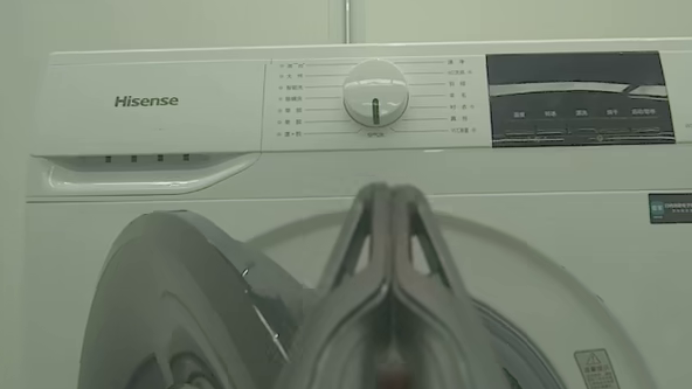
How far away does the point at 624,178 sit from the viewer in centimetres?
44.8

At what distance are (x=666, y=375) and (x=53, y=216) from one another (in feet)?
1.65

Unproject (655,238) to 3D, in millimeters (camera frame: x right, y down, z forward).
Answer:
(247, 35, 445)

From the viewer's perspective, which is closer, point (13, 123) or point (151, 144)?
point (151, 144)

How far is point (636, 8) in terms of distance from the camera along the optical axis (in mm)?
1034

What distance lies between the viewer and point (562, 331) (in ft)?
1.54

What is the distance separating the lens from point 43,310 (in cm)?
47.7

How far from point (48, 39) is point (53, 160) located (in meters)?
0.77

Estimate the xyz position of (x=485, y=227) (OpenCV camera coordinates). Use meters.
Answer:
(0.113, 0.025, 0.458)

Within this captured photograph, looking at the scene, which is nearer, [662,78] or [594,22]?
[662,78]

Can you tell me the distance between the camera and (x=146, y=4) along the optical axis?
3.630ft

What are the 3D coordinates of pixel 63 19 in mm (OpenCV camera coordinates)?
(-553, -347, 1119)

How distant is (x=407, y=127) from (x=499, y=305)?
6.47 inches

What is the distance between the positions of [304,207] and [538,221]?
0.19 m

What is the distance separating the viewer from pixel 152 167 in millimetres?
472

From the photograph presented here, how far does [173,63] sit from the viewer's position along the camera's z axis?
0.49m

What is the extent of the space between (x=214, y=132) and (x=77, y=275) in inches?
6.15

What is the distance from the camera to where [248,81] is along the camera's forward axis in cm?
47.7

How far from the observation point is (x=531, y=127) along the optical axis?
17.93 inches

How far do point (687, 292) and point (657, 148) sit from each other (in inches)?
4.57

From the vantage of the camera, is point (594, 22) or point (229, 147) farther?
point (594, 22)
